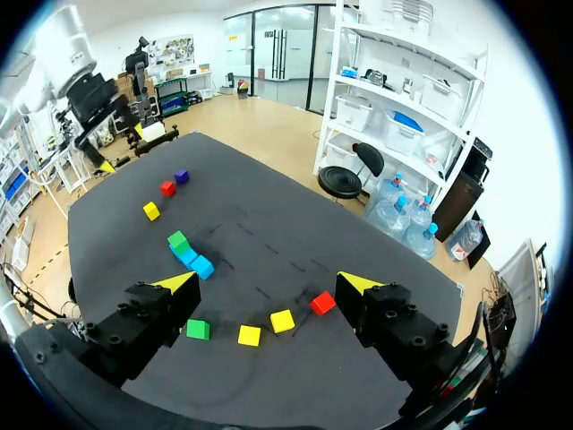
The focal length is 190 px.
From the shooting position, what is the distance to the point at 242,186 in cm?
51.2

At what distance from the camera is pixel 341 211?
0.464 m

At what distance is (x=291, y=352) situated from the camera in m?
0.243

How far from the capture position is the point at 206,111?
3010 millimetres

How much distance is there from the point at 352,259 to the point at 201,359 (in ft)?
1.156

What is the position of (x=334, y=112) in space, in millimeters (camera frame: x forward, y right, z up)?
(2993, 1092, 1742)

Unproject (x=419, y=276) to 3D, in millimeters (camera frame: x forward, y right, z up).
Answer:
(334, 349, -163)

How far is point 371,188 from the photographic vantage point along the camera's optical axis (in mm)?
1426

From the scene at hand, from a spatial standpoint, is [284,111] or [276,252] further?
[284,111]

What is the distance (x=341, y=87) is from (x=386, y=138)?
2.098 m

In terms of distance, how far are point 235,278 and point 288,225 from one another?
170 millimetres

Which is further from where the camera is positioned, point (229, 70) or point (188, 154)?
point (229, 70)

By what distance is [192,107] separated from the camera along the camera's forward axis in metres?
3.239

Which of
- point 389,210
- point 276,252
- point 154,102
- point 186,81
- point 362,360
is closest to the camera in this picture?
point 362,360

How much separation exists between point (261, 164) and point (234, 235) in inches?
10.91

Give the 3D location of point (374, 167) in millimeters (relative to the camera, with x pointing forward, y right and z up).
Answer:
(1041, 625, 253)

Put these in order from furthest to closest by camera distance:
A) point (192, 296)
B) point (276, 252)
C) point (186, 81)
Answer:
1. point (186, 81)
2. point (276, 252)
3. point (192, 296)

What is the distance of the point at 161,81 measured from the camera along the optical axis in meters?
2.619

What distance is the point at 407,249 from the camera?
386mm

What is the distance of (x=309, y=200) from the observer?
488 millimetres

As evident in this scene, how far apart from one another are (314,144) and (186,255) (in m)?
2.221

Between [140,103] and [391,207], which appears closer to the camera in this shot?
[391,207]

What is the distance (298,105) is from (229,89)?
1857 mm
